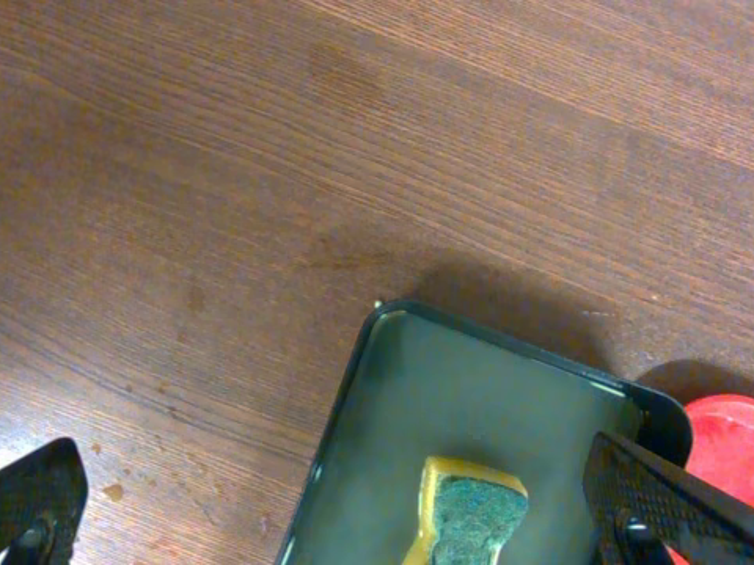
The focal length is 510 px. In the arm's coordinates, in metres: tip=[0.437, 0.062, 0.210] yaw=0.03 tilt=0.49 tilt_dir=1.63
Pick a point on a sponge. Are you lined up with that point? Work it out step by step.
Sponge: at (472, 496)
Spot straight below the gripper: (342, 351)
Offset right in the picture ≈ 0.073 m
Offset up in the picture ≈ -0.077 m
Picture right, in the arm's axes = (cos(yaw), sin(yaw)) = (cos(0.03), sin(0.03)) = (1.000, 0.030)
Picture up, in the arm's axes = (-sin(yaw), cos(yaw)) = (-0.030, 1.000)
Move = offset right × picture right + offset up × picture up = 0.073 × (1.000, 0.030) + (-0.077) × (-0.030, 1.000) = (0.075, -0.075) m
Target = tip + move = (0.437, 0.062) + (0.075, -0.075) = (0.512, -0.013) m
Length of the move = √(0.075² + (-0.075)²) = 0.106 m
Lined up (within 0.02 m)? 0.106 ≥ 0.02, so no
